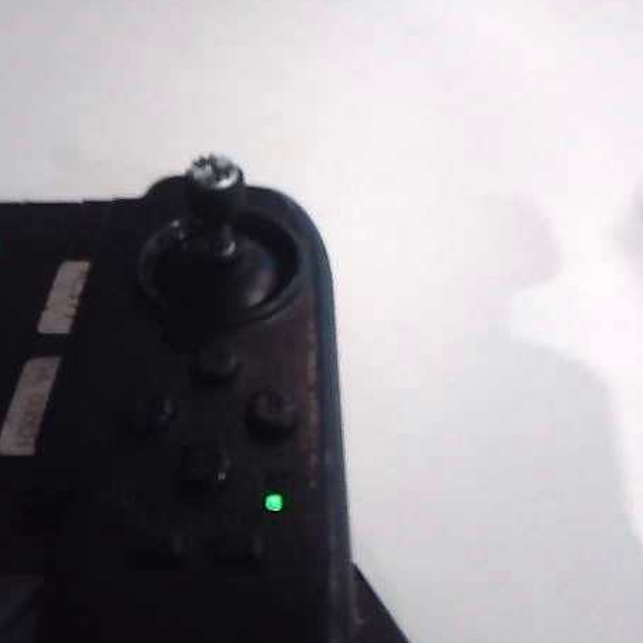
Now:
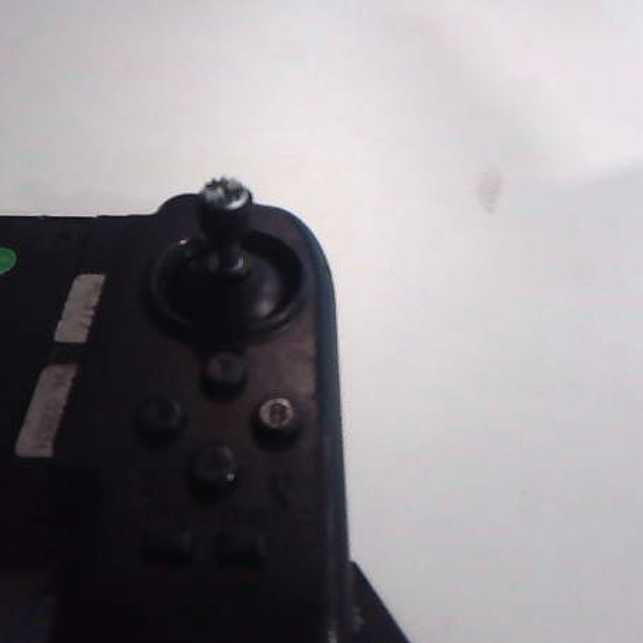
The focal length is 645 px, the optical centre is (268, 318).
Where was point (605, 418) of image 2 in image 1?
out of view
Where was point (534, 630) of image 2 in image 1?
out of view
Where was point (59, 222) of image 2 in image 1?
moved
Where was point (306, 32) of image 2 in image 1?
[478, 4]
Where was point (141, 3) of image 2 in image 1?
out of view
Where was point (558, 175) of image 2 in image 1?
out of view
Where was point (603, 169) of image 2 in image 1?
out of view
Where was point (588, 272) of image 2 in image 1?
out of view
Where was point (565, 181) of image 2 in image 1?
out of view
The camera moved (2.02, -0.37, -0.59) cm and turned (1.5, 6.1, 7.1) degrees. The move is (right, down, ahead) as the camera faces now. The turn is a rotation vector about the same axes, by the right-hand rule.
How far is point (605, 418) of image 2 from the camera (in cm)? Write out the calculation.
In image 1: out of view, so can't triangulate
Estimated depth ~ 14.4 cm
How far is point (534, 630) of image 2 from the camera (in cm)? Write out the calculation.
In image 1: out of view, so can't triangulate
Estimated depth ~ 12.0 cm
